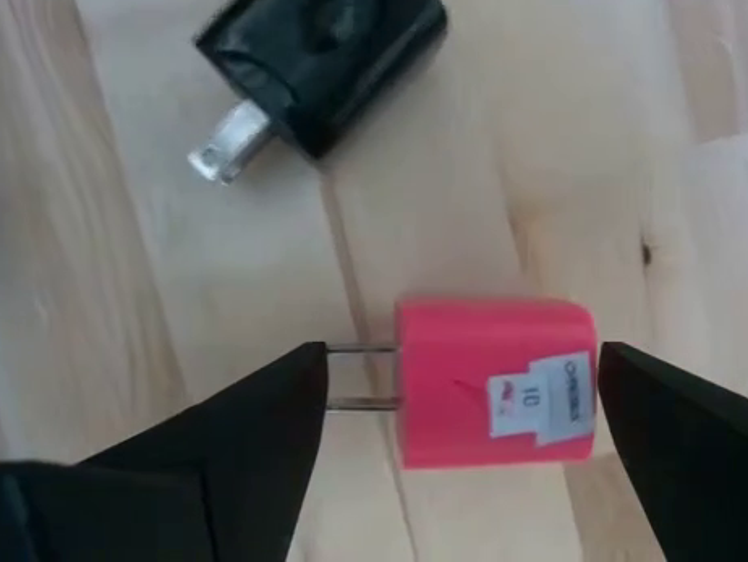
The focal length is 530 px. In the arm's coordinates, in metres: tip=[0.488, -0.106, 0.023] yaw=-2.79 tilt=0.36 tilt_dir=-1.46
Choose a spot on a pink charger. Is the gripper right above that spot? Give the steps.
Pink charger: pixel (493, 404)
Where the gripper would land: (468, 366)
Error right in the picture ≈ 0.003 m
Error up in the picture ≈ -0.006 m
Picture right, in the arm's axes = (cos(yaw), sin(yaw)) = (cos(-2.79), sin(-2.79)) = (-0.939, -0.344)
Picture up, in the arm's axes = (-sin(yaw), cos(yaw)) = (0.344, -0.939)
Move = error right × picture right + error up × picture up = 0.003 × (-0.939, -0.344) + (-0.006) × (0.344, -0.939) = (-0.005, 0.005) m
New position = tip + move = (0.488, -0.106) + (-0.005, 0.005) = (0.483, -0.101) m
Length of the move = √((-0.005)² + 0.005²) = 0.007 m
Lined up (within 0.02 m)? 0.007 < 0.02, so yes
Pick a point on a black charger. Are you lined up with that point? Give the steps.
Black charger: pixel (323, 54)
Where the gripper would land: (468, 366)
Error right in the picture ≈ -0.029 m
Error up in the picture ≈ 0.058 m
Picture right, in the arm's axes = (cos(yaw), sin(yaw)) = (cos(-2.79), sin(-2.79)) = (-0.939, -0.344)
Picture up, in the arm's axes = (-sin(yaw), cos(yaw)) = (0.344, -0.939)
Move = error right × picture right + error up × picture up = -0.029 × (-0.939, -0.344) + 0.058 × (0.344, -0.939) = (0.047, -0.044) m
New position = tip + move = (0.488, -0.106) + (0.047, -0.044) = (0.535, -0.150) m
Length of the move = √(0.047² + (-0.044)²) = 0.064 m
Lined up (within 0.02 m)? 0.064 ≥ 0.02, so no
